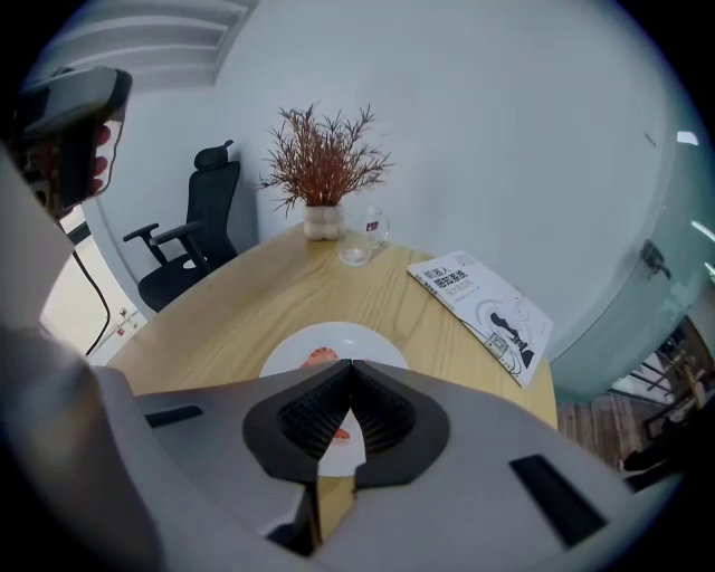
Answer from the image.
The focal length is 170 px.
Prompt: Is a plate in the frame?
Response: Yes.

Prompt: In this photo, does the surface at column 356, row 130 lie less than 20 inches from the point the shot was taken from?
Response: Yes.

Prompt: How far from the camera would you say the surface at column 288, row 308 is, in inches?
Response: 9.0 inches.

